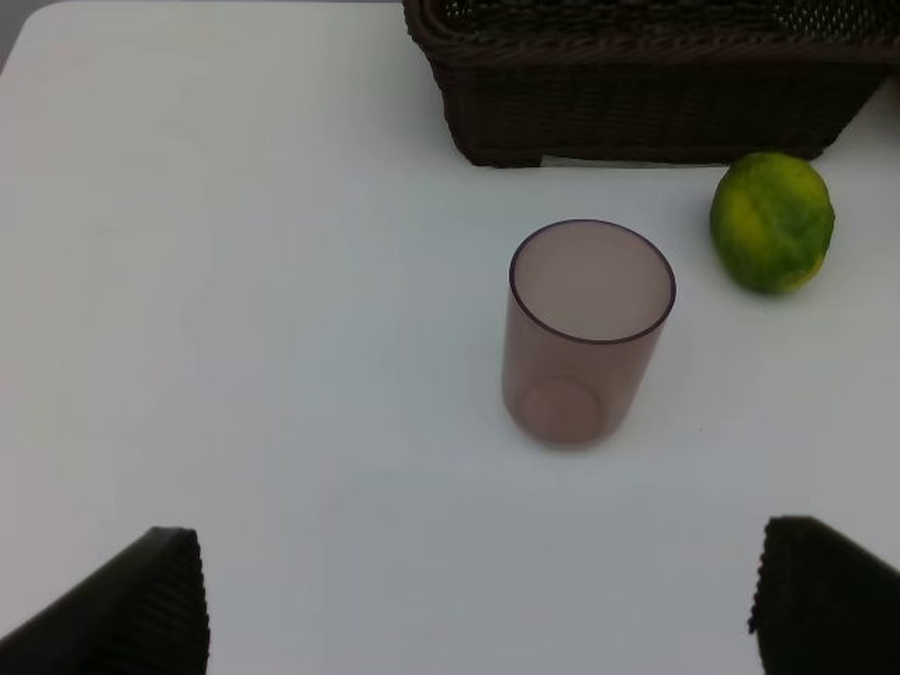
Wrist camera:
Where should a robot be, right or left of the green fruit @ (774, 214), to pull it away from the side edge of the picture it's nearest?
Left.

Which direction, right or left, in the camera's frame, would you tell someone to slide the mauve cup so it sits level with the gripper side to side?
Left.

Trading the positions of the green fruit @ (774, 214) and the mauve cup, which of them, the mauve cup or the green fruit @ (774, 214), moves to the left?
The green fruit.

